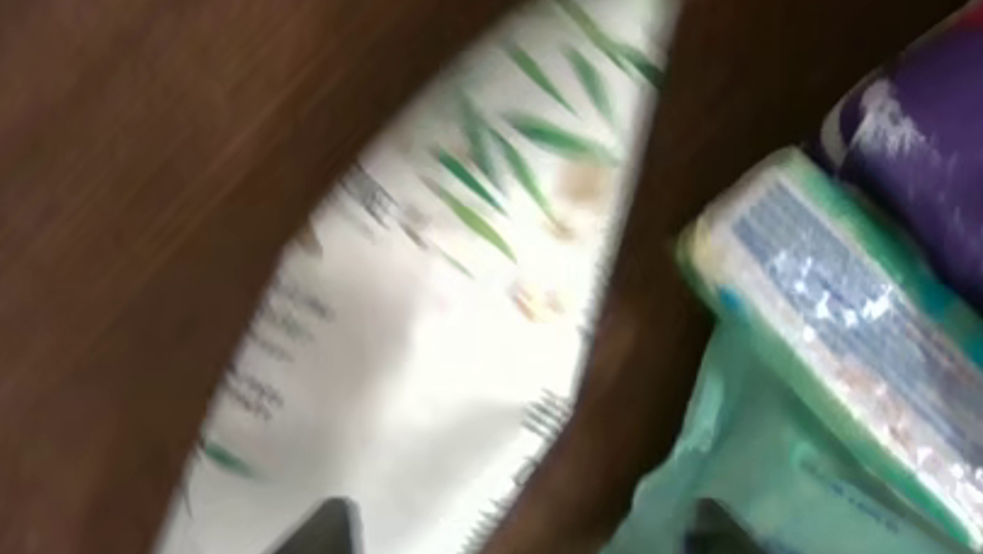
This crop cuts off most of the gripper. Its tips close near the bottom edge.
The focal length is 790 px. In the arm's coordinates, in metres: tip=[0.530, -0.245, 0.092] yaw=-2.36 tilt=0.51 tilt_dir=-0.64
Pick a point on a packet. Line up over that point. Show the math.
Packet: at (396, 397)
Where the gripper would land: (536, 453)
Gap right in the image ≈ -0.025 m
Gap up in the image ≈ 0.011 m
Image right, in the arm's axes = (cos(yaw), sin(yaw)) = (cos(-2.36), sin(-2.36)) = (-0.710, -0.704)
Image up, in the arm's axes = (-sin(yaw), cos(yaw)) = (0.704, -0.710)
Move = gap right × image right + gap up × image up = -0.025 × (-0.710, -0.704) + 0.011 × (0.704, -0.710) = (0.025, 0.010) m
Goal = tip + move = (0.530, -0.245) + (0.025, 0.010) = (0.555, -0.235) m
Length of the move = √(0.025² + 0.010²) = 0.027 m
Lined up already (within 0.02 m)? 0.027 ≥ 0.02, so no
